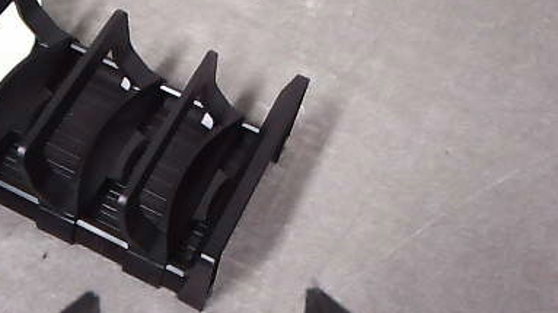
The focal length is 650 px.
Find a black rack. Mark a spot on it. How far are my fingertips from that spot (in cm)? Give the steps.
Where the fingertips would meet: pixel (206, 312), depth ≈ 12.3 cm
Black rack: pixel (139, 171), depth ≈ 31.6 cm
Forward = object depth - fingertip depth = 31.6 - 12.3 = 19.3 cm
Right of the fingertips ≈ -3.1 cm
Down from the fingertips ≈ -2.2 cm
Distance = sqrt(forward^2 + right^2 + down^2) = sqrt(19.3^2 + (-3.1)^2 + (-2.2)^2) = 19.7 cm
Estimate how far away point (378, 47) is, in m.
0.459
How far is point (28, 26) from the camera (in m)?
0.403
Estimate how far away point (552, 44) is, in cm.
46.9
